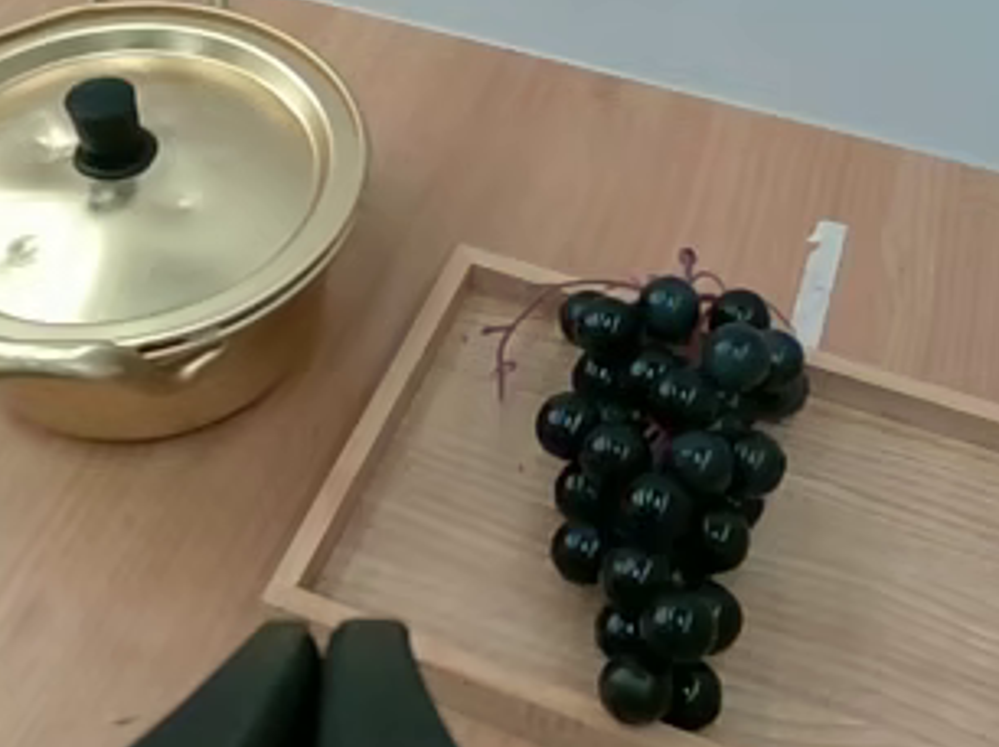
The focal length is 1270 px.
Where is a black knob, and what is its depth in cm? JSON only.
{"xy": [106, 132], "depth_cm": 40.4}
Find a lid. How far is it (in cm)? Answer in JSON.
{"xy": [21, 207], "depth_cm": 40.9}
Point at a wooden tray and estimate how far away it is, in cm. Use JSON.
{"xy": [954, 631], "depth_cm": 39.1}
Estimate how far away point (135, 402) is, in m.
0.41
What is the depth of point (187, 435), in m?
0.44
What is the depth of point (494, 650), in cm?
38.3
